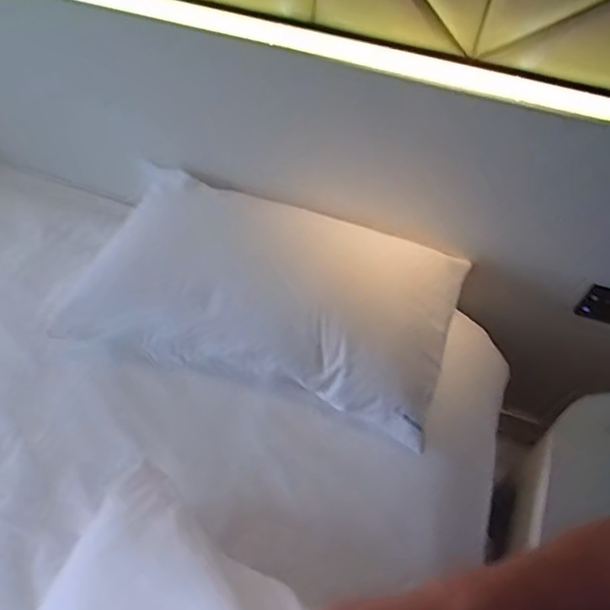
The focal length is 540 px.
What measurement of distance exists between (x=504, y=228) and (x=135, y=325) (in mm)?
782

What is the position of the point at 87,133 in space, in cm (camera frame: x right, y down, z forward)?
(-51.9, -40.8, 128.8)

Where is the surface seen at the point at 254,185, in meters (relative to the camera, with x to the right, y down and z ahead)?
(-0.123, -0.292, 1.321)

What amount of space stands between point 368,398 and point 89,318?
0.554m

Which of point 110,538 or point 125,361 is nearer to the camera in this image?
point 110,538

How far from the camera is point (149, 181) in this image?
1274 mm

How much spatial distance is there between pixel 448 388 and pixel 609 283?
0.389m

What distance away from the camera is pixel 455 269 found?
1140 mm

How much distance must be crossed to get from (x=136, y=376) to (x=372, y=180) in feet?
2.224

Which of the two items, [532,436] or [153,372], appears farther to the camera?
[532,436]

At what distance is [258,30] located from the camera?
1.117 m

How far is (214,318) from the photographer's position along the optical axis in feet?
3.324

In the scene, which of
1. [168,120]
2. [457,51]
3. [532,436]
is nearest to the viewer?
[457,51]

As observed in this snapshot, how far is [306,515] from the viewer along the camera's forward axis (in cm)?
92.3

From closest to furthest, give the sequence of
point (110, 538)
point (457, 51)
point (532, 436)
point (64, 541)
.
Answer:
1. point (110, 538)
2. point (64, 541)
3. point (457, 51)
4. point (532, 436)

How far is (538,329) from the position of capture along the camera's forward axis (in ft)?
4.301

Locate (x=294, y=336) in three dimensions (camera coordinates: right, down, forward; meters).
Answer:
(-0.019, 0.058, 0.978)

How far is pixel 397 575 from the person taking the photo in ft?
2.844

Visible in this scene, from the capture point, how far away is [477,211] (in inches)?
45.78

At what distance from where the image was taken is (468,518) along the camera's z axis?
0.896 metres

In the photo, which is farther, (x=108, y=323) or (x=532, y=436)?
(x=532, y=436)

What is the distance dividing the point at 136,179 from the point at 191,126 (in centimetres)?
21.2

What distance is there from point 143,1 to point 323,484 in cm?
99.3
